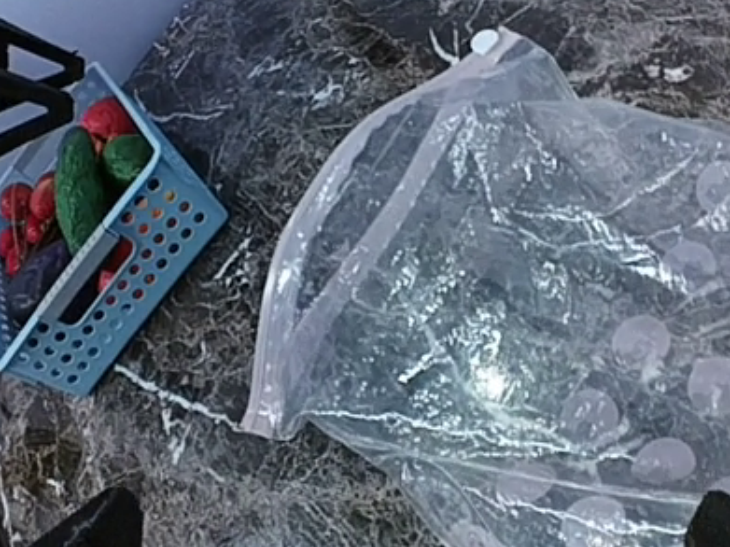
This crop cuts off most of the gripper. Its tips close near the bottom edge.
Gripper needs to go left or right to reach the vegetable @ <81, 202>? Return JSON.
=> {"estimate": "left"}
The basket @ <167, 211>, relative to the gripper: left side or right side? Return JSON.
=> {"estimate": "left"}
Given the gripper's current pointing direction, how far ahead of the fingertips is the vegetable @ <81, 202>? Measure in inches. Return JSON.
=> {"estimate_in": 12.6}
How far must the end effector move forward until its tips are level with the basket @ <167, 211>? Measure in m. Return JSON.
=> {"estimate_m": 0.317}
